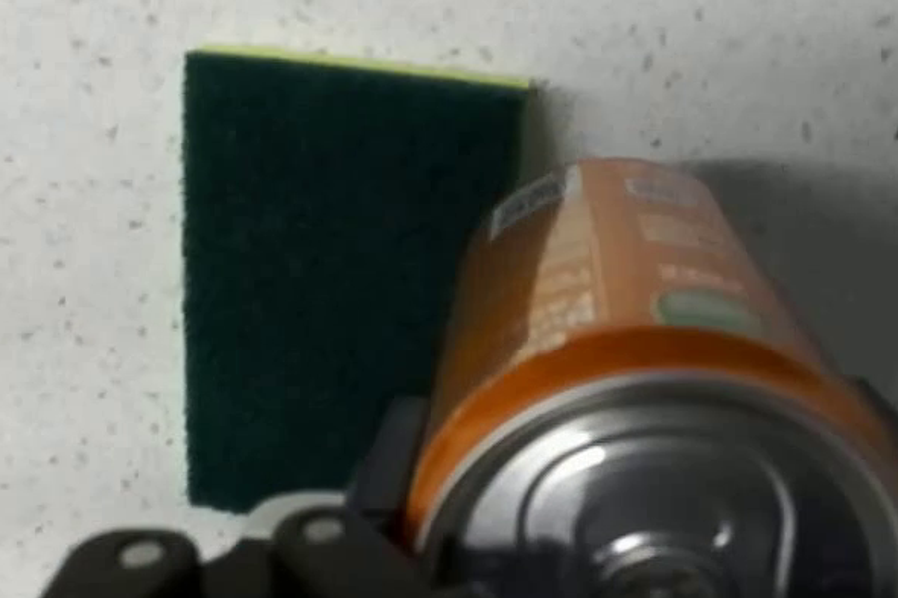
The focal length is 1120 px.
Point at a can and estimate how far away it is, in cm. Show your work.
Location: (659, 492)
Edge pixels: (429, 426), (883, 426)
Apparent size = 883 - 429 = 454 px
Actual size: about 5.1 cm
Distance = focal length * actual size / apparent size = 1120 * 5.1 / 454 = 12.6 cm
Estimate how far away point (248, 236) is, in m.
0.237
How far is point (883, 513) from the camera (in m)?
0.121
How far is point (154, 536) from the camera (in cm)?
12.0
